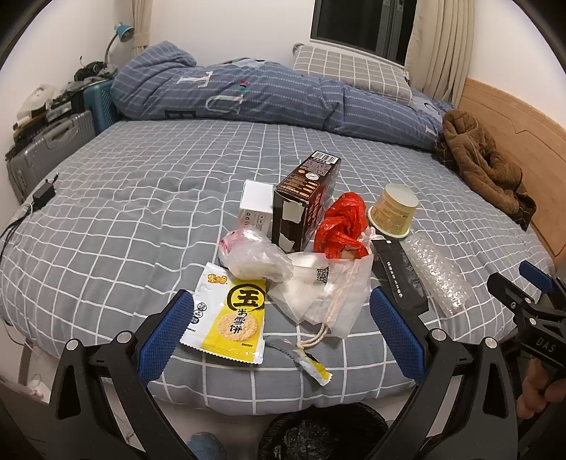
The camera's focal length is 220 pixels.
What's the camera's distance to the point at x=199, y=196?
a: 91 mm
b: 359 mm
c: 228 mm
d: 144 mm
b
What's the camera's distance to the point at x=210, y=210?
a: 85 mm
b: 331 mm
c: 168 mm
d: 652 mm
b
What's the camera's distance to the point at x=381, y=141?
a: 832 mm
b: 118 mm
c: 226 mm
d: 434 mm
a
What's the camera's distance to the point at x=383, y=83?
a: 2897 mm
b: 1497 mm
c: 5606 mm
d: 774 mm
d
What's the camera's distance to the point at x=394, y=270?
a: 369 mm
b: 256 mm
b
